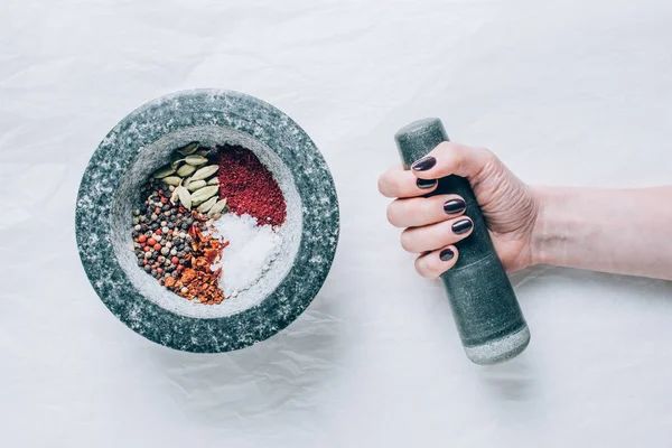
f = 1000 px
From one end to the other, the grey pestle @ (473,266) is roughly 15.3 cm.
Relative to the camera, the mortar @ (155,152) sits at a depth of 59.4 cm.
The z-distance from the camera to the grey pestle @ (473,266) is 60.4 cm.
In reality, the mortar @ (155,152) is 14.9 cm wide.
Width-wise, the grey pestle @ (473,266) comes in at 3.6 cm.
